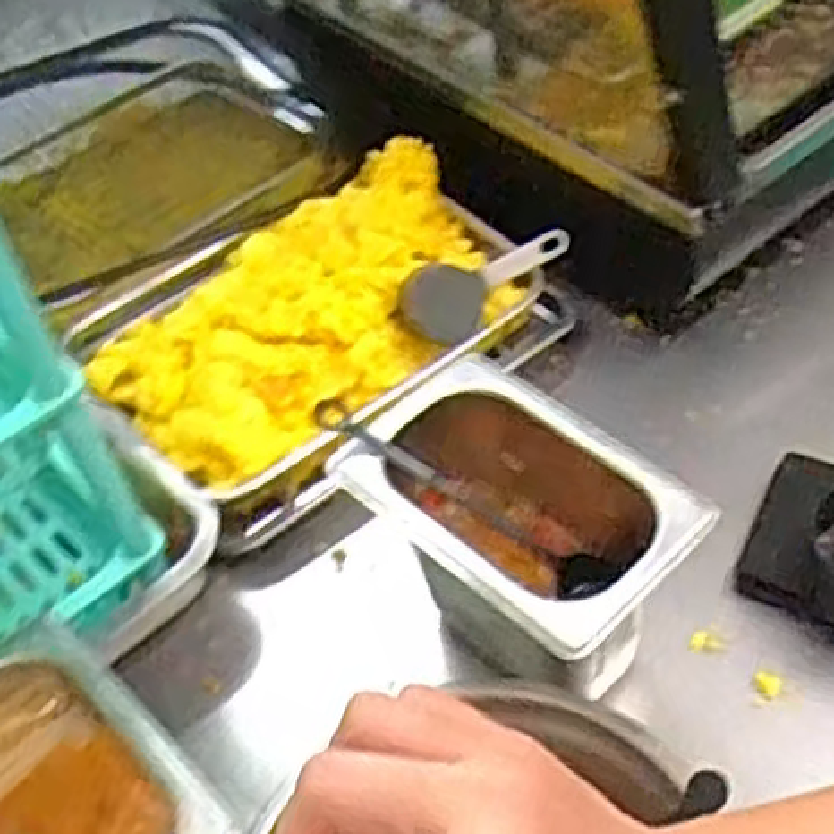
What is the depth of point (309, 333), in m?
0.791
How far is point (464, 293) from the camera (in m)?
0.817
